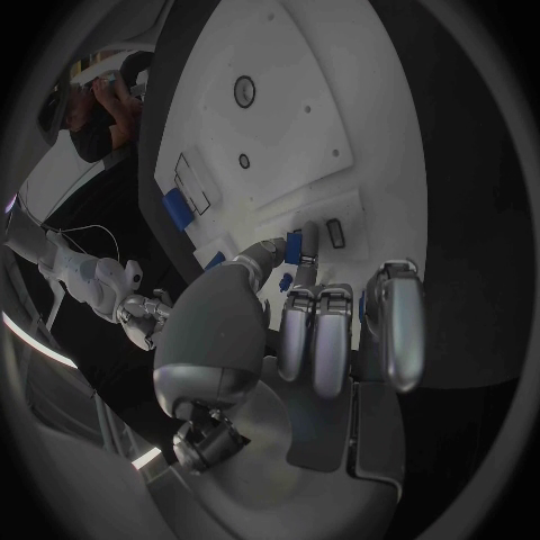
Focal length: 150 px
Operator: I'm trying to figure out if point (275, 206) or point (300, 132) is closer to the camera. Which? Tell me briefly.
Robot: Point (300, 132) is nearer.
Operator: How far is point (353, 196) from me, looking through this camera? Tell me briefly.
Robot: Roughly 9.6cm from the viewpoint.
Operator: How distant is point (275, 206) from point (243, 174)? Tell me briefly.
Robot: Around 4.1cm.
